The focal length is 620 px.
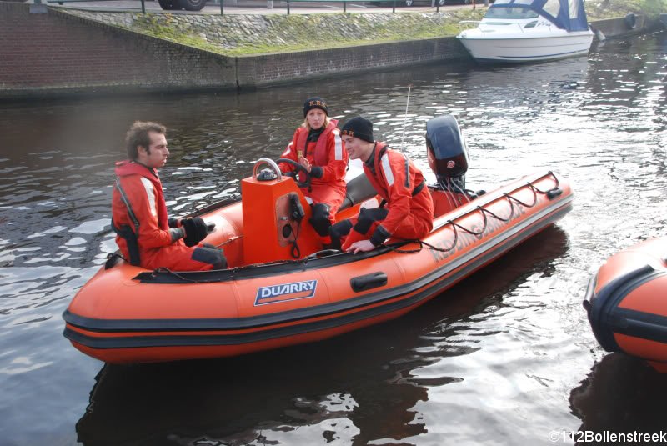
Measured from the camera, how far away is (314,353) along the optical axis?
5082 mm

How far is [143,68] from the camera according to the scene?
1477cm

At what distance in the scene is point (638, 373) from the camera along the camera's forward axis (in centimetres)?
465

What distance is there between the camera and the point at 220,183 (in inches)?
353

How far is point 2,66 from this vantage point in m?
13.5

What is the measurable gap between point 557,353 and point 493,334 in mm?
545

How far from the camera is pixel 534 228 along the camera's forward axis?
682 centimetres

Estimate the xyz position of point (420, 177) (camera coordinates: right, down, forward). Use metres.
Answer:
(0.75, -0.39, 5.35)

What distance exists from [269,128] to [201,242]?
699 cm

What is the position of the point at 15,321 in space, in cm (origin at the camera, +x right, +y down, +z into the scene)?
(-274, 85, 537)

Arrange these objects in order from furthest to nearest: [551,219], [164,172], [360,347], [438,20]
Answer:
[438,20], [164,172], [551,219], [360,347]

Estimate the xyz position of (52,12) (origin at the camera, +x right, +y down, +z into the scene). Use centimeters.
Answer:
(-623, -467, 1382)

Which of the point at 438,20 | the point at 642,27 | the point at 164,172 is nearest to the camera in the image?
the point at 164,172

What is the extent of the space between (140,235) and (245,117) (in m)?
8.79

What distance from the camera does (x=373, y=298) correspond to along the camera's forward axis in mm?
5094

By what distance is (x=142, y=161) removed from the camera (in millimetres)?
4523

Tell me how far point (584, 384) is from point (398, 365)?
1.37 metres

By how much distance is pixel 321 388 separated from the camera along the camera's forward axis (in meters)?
4.65

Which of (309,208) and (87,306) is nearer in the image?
(87,306)

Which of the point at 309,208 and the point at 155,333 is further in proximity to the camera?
the point at 309,208

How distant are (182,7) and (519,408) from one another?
1601cm

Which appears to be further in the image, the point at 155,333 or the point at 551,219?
the point at 551,219

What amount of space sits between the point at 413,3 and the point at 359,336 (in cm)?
2442
